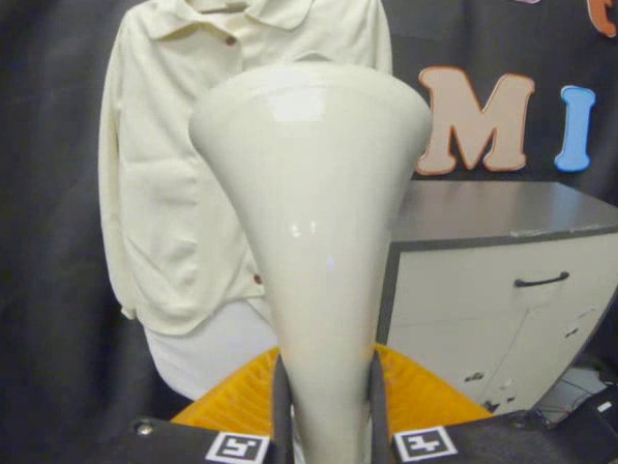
The spot at pixel (x=140, y=342) closer than the white cabinet at (x=523, y=279)?
(A) No (B) Yes
A

The spot at pixel (x=531, y=37) closer than the spot at pixel (x=510, y=239)?
(A) No (B) Yes
A

What's the z-distance of the cream long-sleeved shirt at (x=172, y=154) from the camera?
(A) 413 mm (B) 890 mm
A

